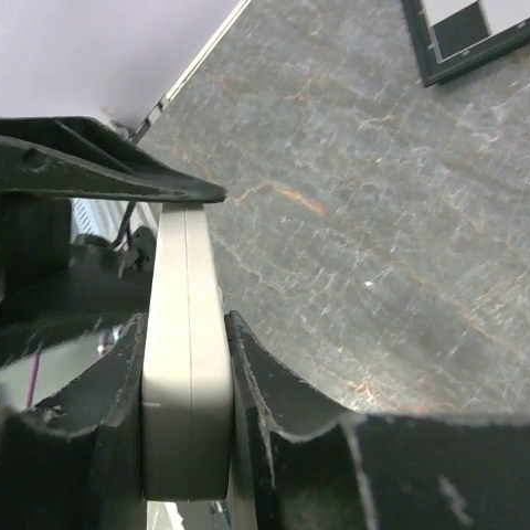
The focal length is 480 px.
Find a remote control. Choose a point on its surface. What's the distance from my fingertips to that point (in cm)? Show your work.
Where the fingertips would meet: at (189, 320), depth ≈ 15.0 cm
Remote control: at (182, 276), depth ≈ 14.3 cm
Ahead = object depth − fingertip depth = 14.3 − 15.0 = -0.7 cm
Right of the fingertips ≈ -0.2 cm
Down from the fingertips ≈ -1.4 cm
Distance = √(ahead² + right² + down²) = √((-0.7)² + (-0.2)² + (-1.4)²) = 1.6 cm
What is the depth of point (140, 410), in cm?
9.9
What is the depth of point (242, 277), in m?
0.48
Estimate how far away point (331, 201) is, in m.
0.43
